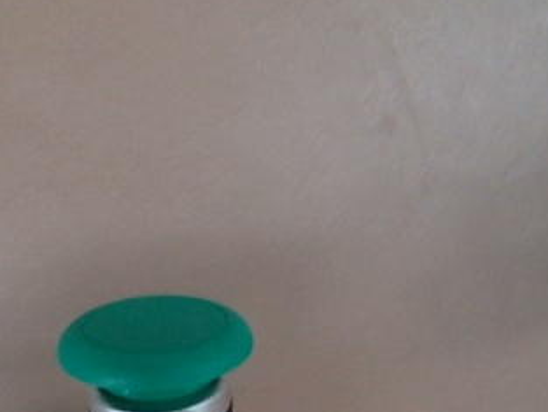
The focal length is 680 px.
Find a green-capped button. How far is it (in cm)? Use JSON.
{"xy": [158, 353], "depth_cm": 13.0}
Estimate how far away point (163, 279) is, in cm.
32.2
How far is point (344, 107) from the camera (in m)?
0.30
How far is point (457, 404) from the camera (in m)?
0.32
